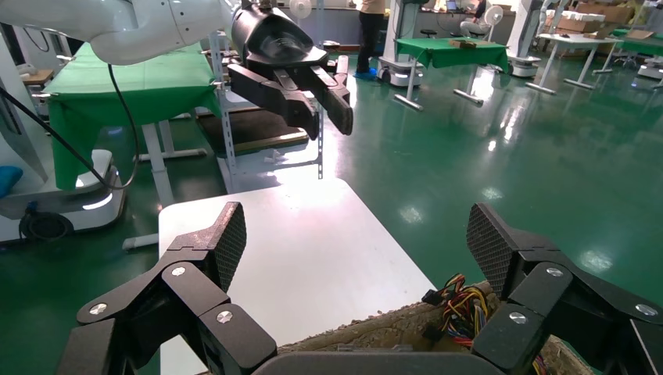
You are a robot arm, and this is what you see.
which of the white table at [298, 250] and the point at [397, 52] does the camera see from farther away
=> the point at [397, 52]
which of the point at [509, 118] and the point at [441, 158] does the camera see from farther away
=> the point at [509, 118]
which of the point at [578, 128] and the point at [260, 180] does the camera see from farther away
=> the point at [578, 128]
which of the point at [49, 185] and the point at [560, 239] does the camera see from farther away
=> the point at [560, 239]
